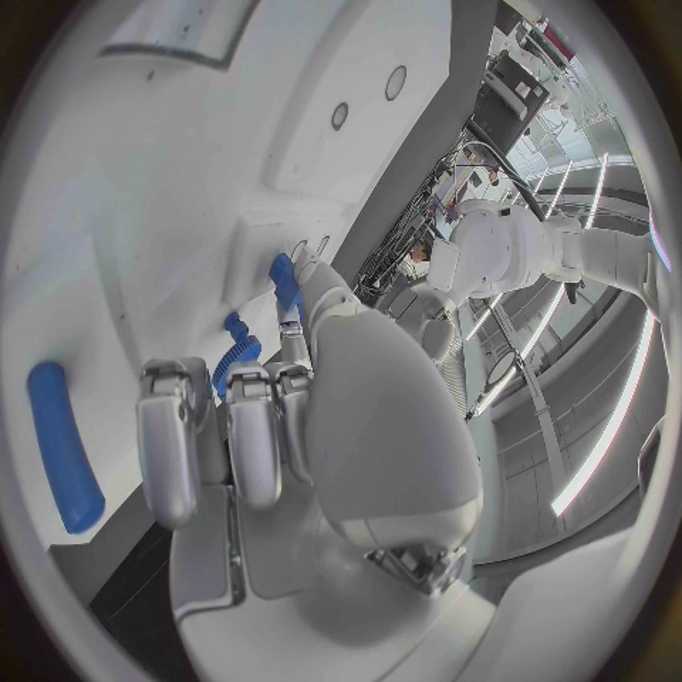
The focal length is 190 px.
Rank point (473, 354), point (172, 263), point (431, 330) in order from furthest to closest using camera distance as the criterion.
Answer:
1. point (473, 354)
2. point (431, 330)
3. point (172, 263)

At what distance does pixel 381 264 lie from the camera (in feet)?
2.134

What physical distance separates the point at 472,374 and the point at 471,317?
1.757 m

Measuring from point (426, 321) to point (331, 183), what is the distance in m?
0.214

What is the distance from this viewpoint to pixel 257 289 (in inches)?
5.14

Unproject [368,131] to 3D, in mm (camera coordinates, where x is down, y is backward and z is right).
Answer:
(-113, -99, 23)

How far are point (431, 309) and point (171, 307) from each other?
0.298m

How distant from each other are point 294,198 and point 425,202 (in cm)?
58.6

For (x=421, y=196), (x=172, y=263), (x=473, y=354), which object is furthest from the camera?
(x=473, y=354)

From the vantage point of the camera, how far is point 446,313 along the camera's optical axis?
25.1cm

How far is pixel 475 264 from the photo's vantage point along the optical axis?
189mm

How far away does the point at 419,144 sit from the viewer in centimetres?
21.2

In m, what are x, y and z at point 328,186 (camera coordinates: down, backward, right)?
(-0.084, -0.116, -0.004)

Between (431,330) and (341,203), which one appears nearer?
(341,203)

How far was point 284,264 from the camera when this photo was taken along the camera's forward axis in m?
0.124

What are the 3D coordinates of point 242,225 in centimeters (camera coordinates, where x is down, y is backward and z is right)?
(-4.8, -8.6, -4.8)

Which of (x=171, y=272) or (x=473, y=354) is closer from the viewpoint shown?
(x=171, y=272)

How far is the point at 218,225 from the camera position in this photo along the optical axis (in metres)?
0.075

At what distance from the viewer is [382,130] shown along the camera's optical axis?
0.357 ft

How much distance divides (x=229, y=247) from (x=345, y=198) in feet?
0.336

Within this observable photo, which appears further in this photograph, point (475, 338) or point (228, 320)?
point (475, 338)

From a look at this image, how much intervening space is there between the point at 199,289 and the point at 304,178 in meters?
0.077

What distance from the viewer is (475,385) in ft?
8.512
